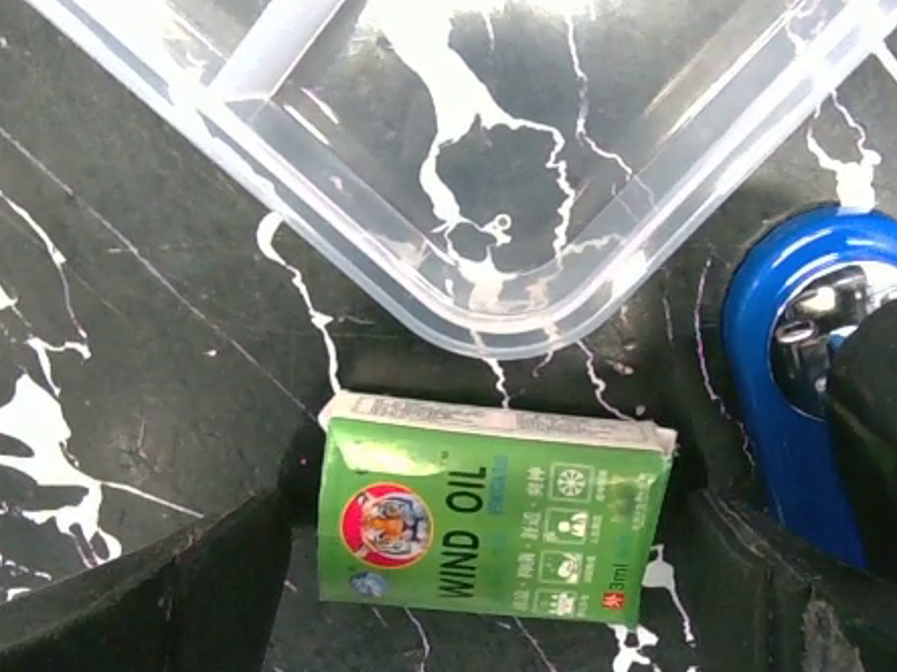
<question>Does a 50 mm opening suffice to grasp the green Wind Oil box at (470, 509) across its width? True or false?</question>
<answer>true</answer>
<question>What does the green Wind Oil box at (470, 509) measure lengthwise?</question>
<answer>approx. 55 mm</answer>
